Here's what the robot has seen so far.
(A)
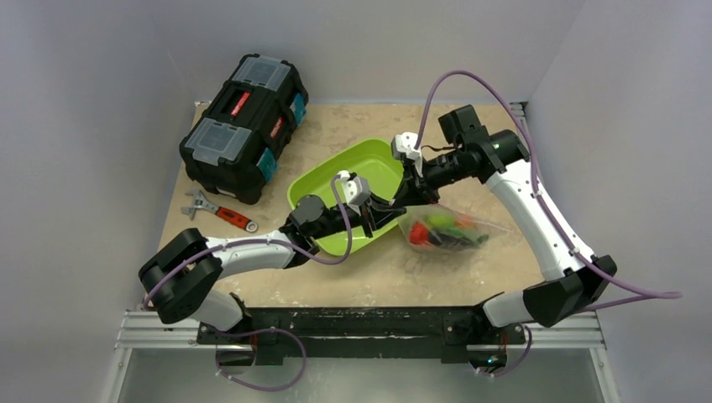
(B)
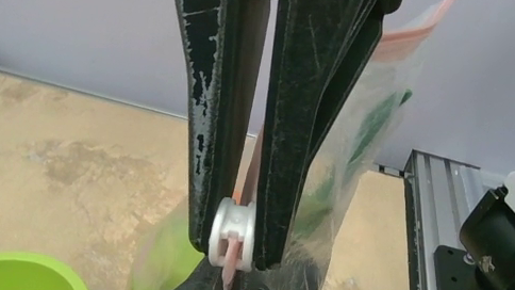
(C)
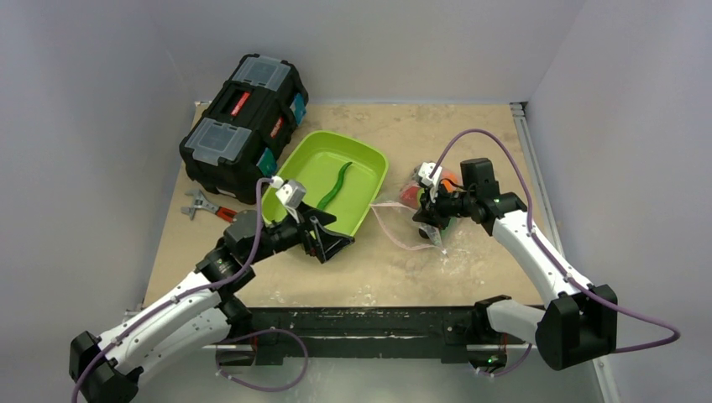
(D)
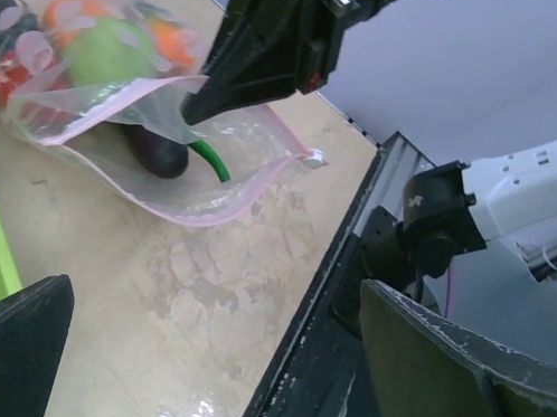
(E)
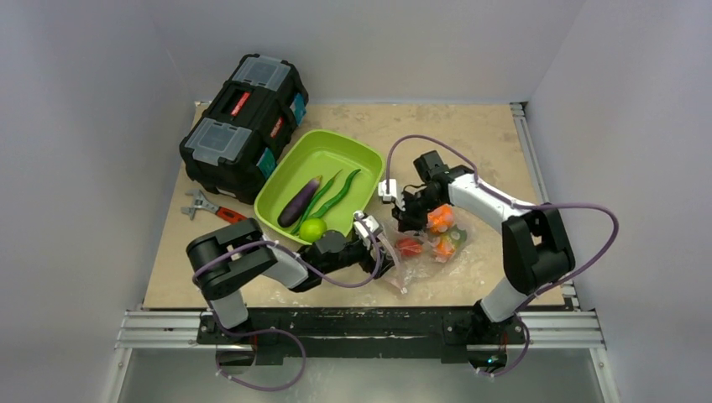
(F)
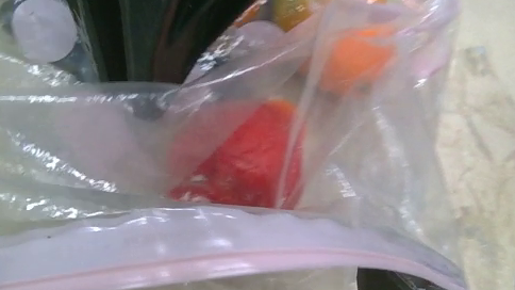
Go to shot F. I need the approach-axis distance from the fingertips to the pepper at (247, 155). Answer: 6.0 centimeters.
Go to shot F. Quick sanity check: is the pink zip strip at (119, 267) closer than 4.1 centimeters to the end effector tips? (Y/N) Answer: N.
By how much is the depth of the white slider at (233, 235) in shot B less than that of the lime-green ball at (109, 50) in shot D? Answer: 27.6 centimeters.
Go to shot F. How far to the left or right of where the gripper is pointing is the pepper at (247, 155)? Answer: 0.3 centimeters to the right.
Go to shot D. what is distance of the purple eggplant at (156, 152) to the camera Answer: 42.4 centimeters.
